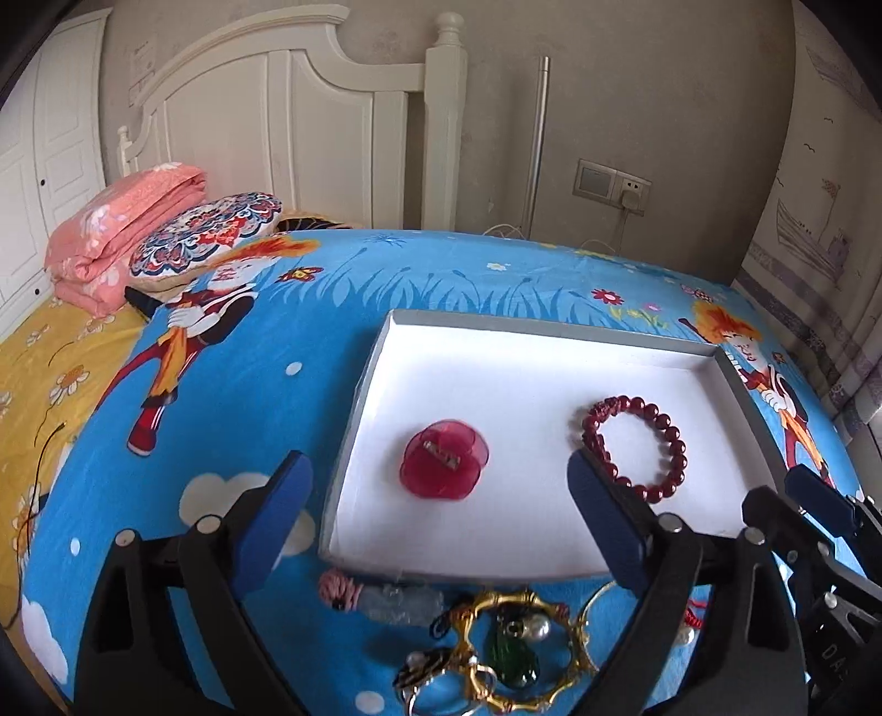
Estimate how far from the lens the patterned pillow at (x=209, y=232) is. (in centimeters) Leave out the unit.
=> 47.8
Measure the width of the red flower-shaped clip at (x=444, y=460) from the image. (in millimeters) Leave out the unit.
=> 39
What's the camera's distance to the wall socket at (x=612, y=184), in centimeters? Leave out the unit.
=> 59.9
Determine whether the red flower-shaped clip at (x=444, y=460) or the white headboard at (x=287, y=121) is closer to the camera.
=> red flower-shaped clip
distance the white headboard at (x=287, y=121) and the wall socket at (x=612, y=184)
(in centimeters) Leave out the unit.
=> 79.6
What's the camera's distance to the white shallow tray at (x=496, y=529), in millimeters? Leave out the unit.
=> 152
